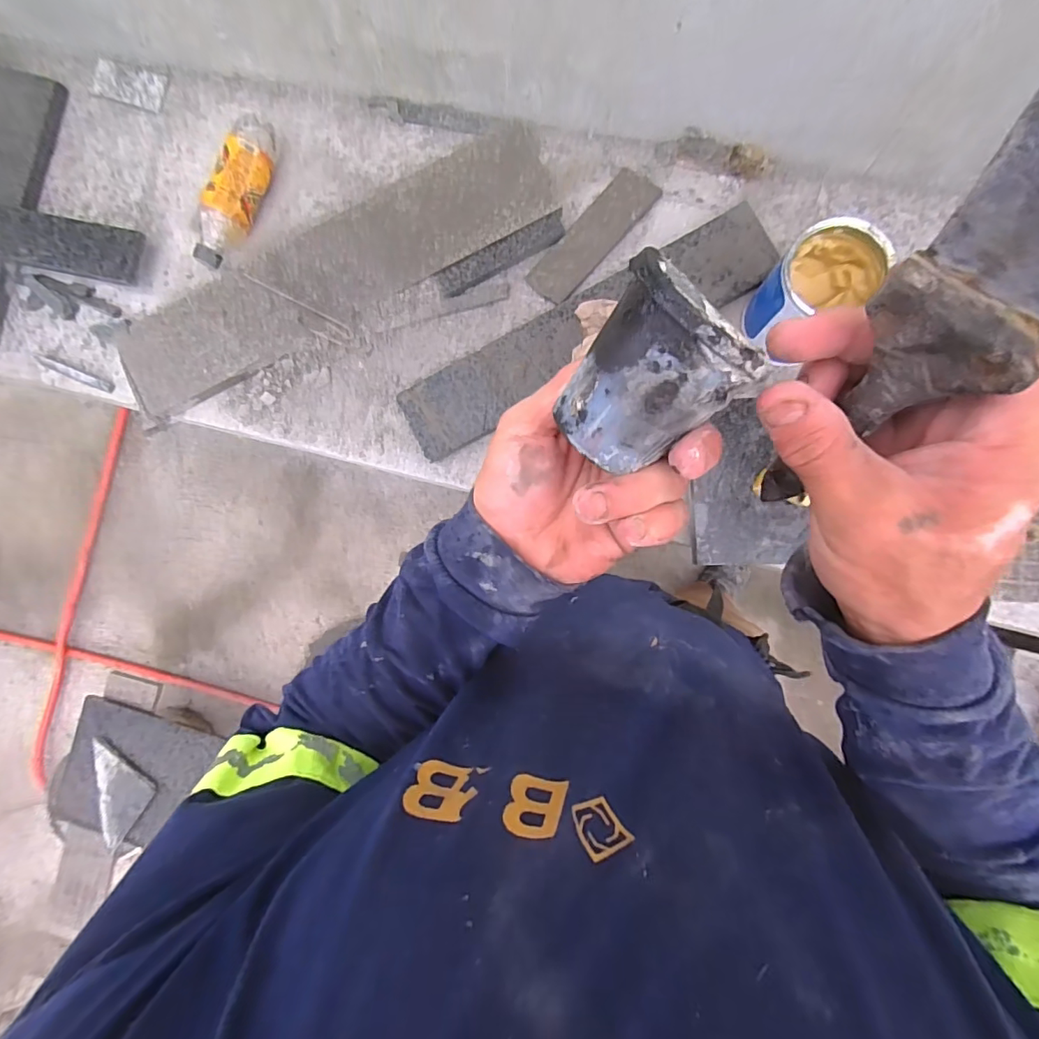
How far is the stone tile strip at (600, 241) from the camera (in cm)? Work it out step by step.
Endpoints: (646, 177), (539, 296)
Real size ~ 19.5 cm
Size in pixels = sqrt((646 - 539)**2 + (296 - 177)**2) = 160 px
Focal length ~ 500 px
Distance from the camera = focal length * real size / size in pixels = 500 * 19.5 / 160 = 60.9 cm
